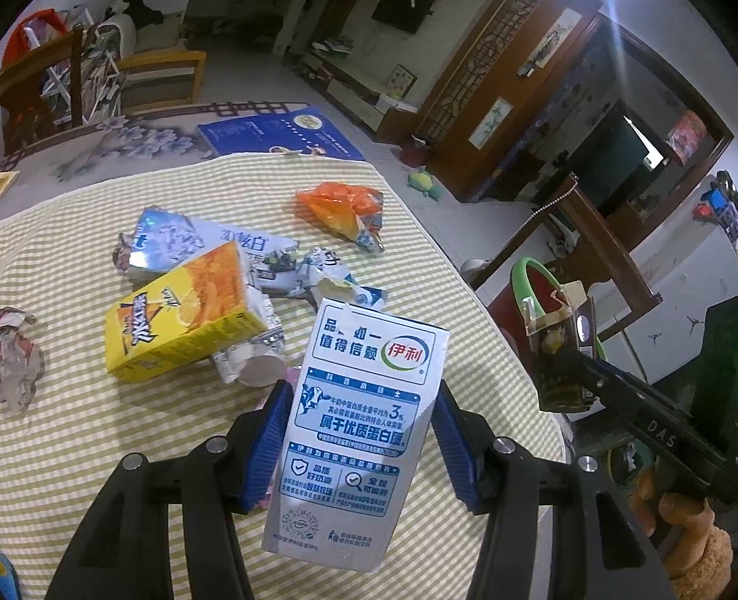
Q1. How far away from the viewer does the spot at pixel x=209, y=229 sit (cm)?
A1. It's roughly 21.5 centimeters from the lens.

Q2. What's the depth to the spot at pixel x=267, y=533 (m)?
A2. 0.090 meters, roughly.

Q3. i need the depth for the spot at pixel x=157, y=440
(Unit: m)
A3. It's 0.170 meters away.

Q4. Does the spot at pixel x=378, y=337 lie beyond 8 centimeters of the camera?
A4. yes

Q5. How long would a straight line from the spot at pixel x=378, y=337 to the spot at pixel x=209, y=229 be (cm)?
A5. Just about 18.4 centimeters.

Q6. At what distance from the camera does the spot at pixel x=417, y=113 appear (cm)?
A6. It's 231.6 centimeters away.

